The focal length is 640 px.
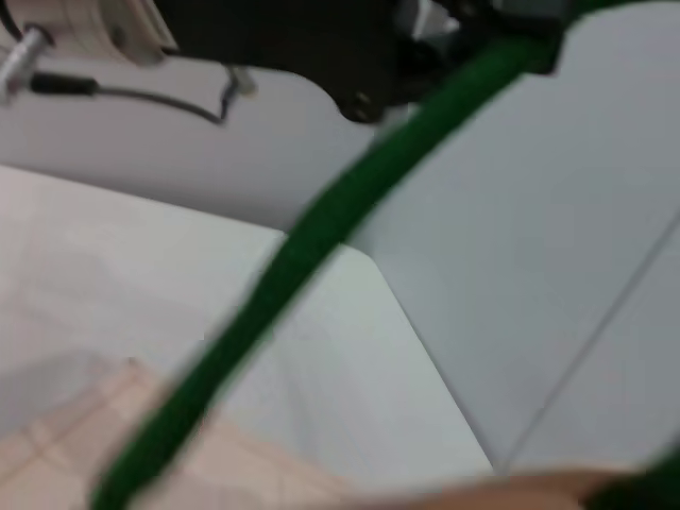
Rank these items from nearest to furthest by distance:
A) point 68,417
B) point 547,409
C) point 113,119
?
point 68,417, point 547,409, point 113,119

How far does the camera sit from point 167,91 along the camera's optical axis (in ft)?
2.038

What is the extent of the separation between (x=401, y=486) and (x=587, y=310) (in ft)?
0.585

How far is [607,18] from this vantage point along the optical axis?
1.576 ft

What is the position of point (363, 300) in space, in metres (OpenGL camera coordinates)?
(0.017, -0.044, -0.645)

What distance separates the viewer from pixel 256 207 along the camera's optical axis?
730 millimetres

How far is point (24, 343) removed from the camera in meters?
0.409

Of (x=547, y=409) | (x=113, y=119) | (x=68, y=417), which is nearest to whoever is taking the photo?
(x=68, y=417)

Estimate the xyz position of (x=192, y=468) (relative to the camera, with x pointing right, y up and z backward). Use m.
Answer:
(-0.089, -0.122, -0.375)

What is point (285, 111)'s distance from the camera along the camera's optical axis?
67.6 centimetres

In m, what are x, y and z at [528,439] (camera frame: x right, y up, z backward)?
(0.137, -0.138, -0.490)

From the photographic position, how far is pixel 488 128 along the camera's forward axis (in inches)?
23.54

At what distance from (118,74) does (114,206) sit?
0.398 ft

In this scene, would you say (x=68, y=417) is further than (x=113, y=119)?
No

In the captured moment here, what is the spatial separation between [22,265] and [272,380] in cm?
20.4

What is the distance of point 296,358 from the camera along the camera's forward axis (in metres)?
0.510

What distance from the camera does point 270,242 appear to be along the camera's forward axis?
0.676 metres

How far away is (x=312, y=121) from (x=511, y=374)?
34.4 cm

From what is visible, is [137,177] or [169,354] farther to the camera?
[137,177]

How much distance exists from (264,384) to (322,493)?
99 millimetres

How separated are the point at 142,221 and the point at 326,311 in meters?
0.193

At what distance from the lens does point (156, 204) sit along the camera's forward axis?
0.649m
